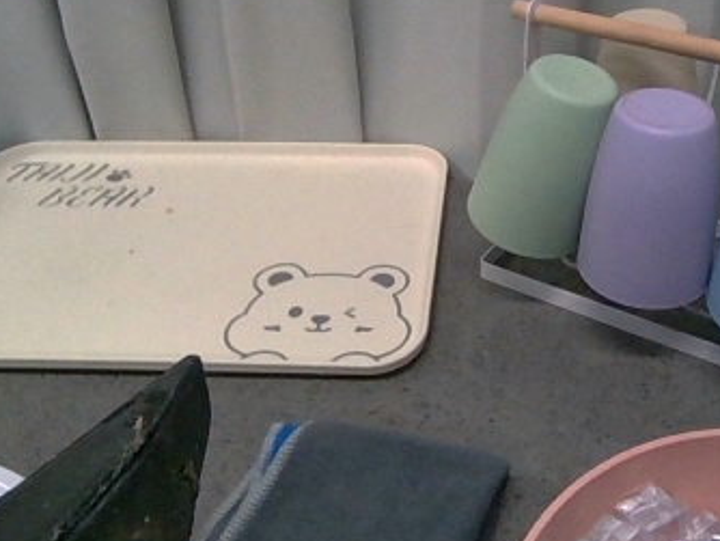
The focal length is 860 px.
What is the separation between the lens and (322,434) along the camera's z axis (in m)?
0.45

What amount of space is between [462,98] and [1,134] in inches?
16.00

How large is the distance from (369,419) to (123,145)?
386 millimetres

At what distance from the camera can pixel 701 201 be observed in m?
0.43

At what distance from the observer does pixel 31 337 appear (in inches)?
22.56

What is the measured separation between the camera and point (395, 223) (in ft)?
2.11

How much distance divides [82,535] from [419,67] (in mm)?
621

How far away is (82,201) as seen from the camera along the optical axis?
704mm

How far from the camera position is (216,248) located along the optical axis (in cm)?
63.6

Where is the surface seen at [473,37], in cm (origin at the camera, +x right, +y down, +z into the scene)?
(8.5, -17.5, 62.7)

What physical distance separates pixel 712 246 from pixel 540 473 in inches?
6.04

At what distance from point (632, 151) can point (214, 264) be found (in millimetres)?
315

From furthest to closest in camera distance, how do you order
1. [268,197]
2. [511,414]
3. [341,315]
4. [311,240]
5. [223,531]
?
[268,197], [311,240], [341,315], [511,414], [223,531]

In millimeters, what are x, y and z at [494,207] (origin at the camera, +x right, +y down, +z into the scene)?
(82, -38, 511)

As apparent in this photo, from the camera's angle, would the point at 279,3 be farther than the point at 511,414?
Yes

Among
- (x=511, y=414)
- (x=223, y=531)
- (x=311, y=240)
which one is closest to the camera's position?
(x=223, y=531)

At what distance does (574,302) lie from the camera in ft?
1.78

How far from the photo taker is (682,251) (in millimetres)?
441

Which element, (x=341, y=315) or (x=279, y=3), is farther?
(x=279, y=3)

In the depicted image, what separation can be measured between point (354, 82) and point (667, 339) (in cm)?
32.8

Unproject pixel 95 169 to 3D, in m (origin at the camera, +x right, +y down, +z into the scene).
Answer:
(-0.218, -0.087, 0.746)

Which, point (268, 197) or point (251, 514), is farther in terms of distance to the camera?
point (268, 197)

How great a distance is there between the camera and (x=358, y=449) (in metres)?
0.44
